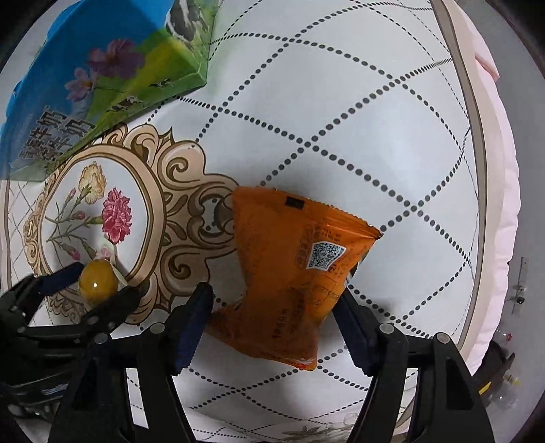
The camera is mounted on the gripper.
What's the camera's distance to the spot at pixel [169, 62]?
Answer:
0.084 m
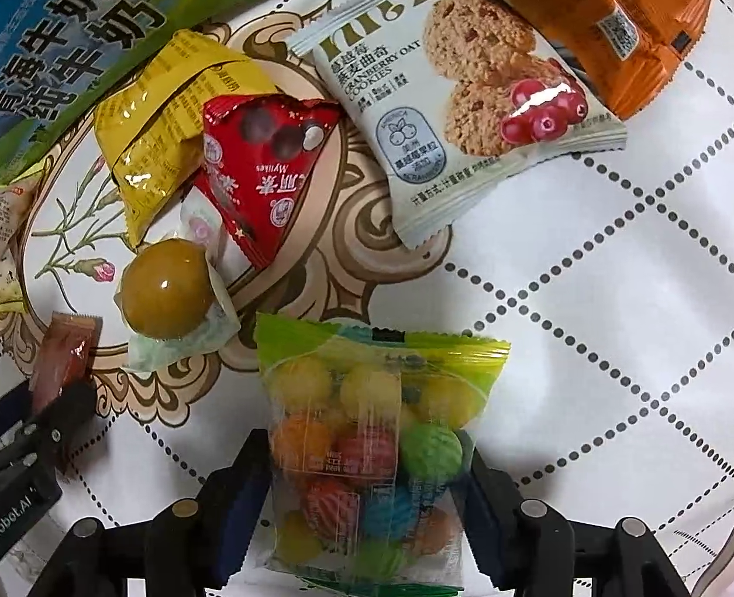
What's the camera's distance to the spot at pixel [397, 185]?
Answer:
0.104 m
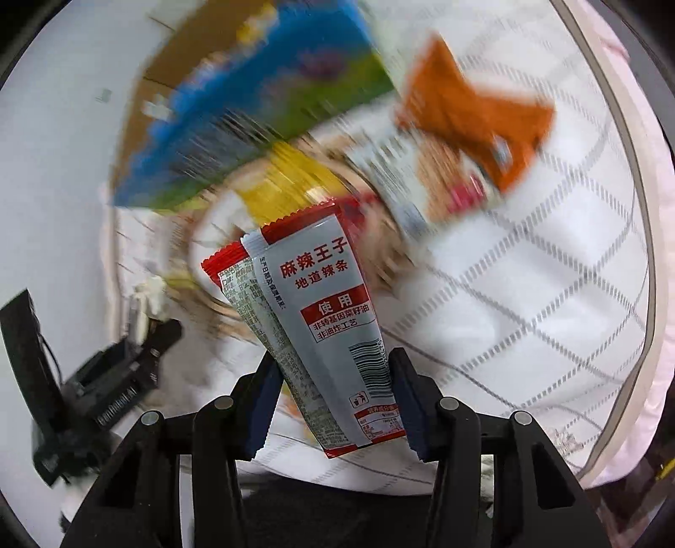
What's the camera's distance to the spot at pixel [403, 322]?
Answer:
0.184 m
